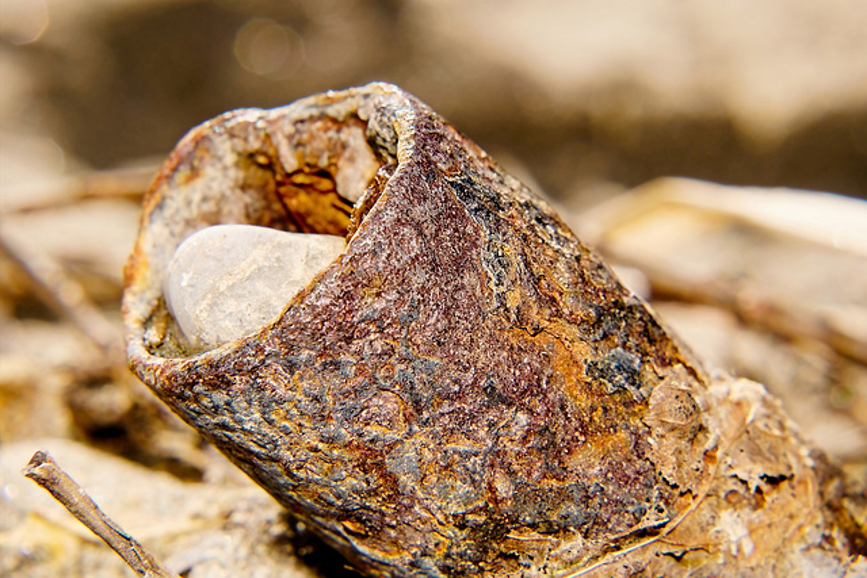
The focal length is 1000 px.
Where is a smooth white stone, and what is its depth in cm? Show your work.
Location: (240, 278)
Endpoints: (170, 307), (342, 237)
Size in pixels = √((342 - 170)² + (307 - 237)²) = 186 px
Real size ≈ 1.8 cm
Depth = focal length · real size / size in pixels = 1000 · 1.8 / 186 = 9.7 cm
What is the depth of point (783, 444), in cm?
11.0
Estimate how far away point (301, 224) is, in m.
0.12
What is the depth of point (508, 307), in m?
0.09
